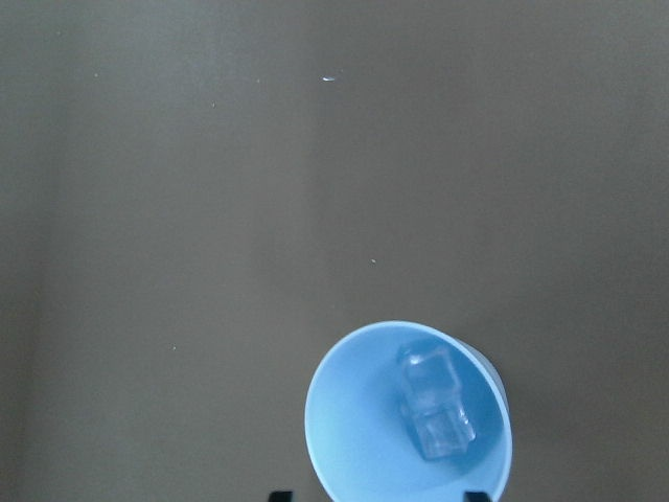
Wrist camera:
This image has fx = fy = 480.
<question>Estimate depth: the spot at pixel (58,51). Reply in plain English.</question>
<answer>I'd estimate 15.9 inches.</answer>
<question>How far does the cup at (355,429) lie from the point of view of this shot? Reply in plain English.</question>
<answer>Estimated at 8.2 inches.</answer>
<question>What's the depth of the spot at pixel (613,33) in this frame? Reply in plain English.</question>
<answer>Roughly 9.1 inches from the viewpoint.</answer>
